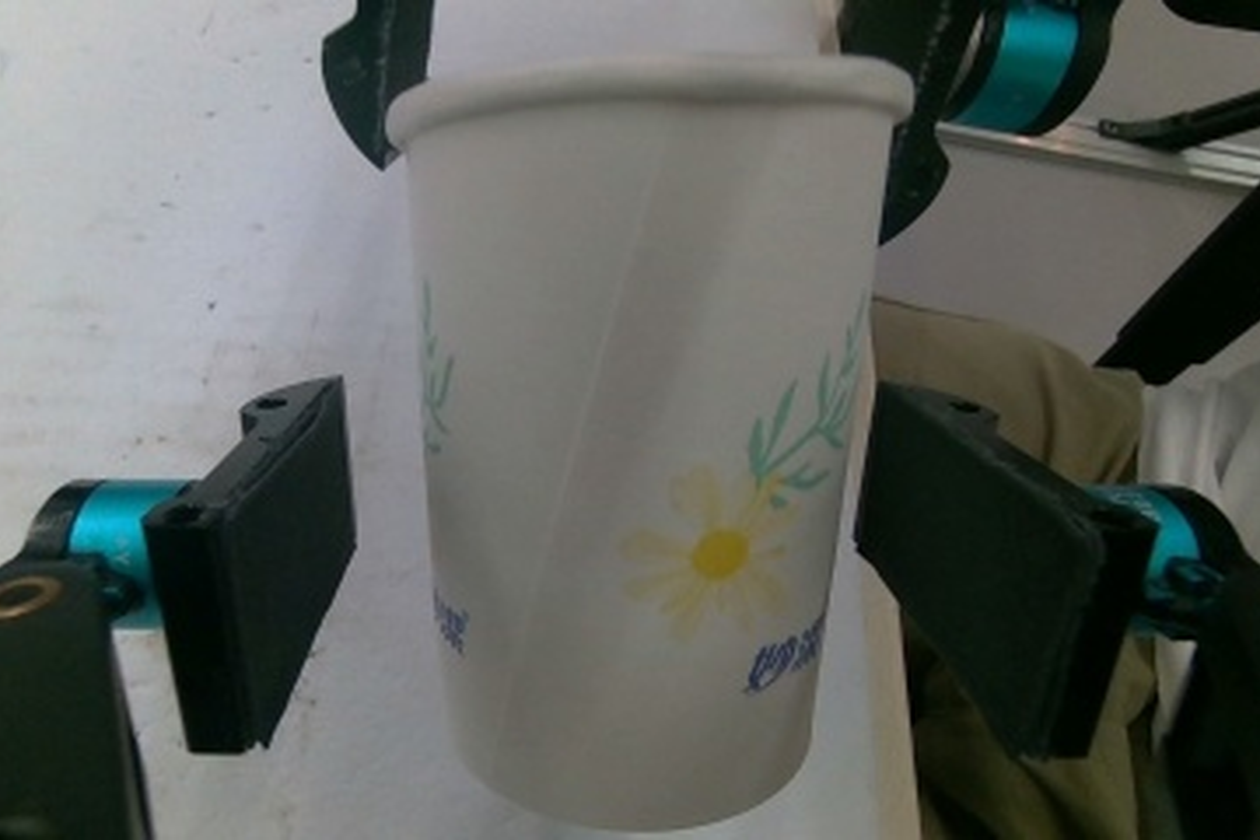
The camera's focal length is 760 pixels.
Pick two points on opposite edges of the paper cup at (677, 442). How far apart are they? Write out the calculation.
Actual span ~ 4.5 cm
Endpoints: (428, 442), (845, 442)
Span in pixels = 845 - 428 = 417 px
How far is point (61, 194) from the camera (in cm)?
25.5
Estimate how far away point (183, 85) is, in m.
0.280
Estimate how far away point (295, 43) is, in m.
0.292
